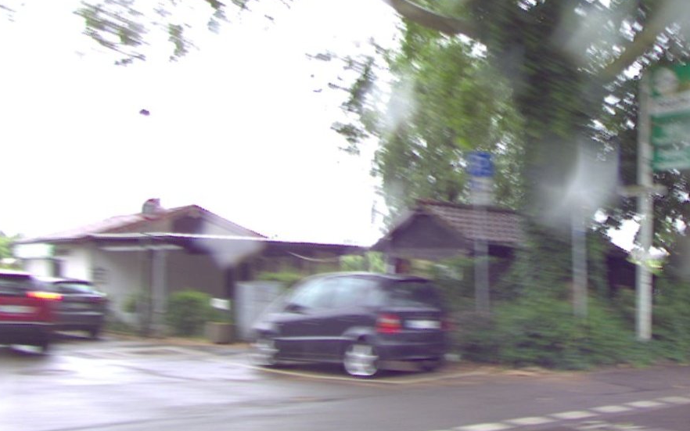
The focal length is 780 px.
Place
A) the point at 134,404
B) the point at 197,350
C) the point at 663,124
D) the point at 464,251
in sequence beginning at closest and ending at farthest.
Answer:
the point at 134,404, the point at 663,124, the point at 197,350, the point at 464,251

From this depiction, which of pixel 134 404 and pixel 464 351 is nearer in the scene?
pixel 134 404

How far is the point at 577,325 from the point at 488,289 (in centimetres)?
378

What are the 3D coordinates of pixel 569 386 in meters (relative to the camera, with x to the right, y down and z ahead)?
(2.94, 2.13, 9.74)

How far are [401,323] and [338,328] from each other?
1158mm

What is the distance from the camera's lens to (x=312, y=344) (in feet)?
41.1

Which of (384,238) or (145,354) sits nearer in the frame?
(145,354)

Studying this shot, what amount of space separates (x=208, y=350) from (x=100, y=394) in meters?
6.29

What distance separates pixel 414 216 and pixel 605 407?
1003cm

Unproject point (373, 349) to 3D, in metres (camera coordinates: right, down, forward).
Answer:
(0.44, 1.92, 11.49)

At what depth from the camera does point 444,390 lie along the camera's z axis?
903 cm

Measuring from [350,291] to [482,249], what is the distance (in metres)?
4.65

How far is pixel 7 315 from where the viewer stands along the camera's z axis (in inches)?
558

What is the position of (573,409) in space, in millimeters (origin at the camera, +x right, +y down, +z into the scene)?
(2535, 2069, 8269)

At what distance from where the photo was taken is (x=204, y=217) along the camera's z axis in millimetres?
28920

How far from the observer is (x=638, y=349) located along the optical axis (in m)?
12.6

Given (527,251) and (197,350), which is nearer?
(527,251)

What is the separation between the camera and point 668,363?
12.0 meters

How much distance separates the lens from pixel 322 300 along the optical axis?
40.8 ft

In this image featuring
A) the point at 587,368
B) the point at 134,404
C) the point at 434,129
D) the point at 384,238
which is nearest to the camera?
the point at 134,404

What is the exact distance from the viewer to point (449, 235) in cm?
1684

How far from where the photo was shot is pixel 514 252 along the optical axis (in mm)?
16137

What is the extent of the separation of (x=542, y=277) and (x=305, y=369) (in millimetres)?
4220
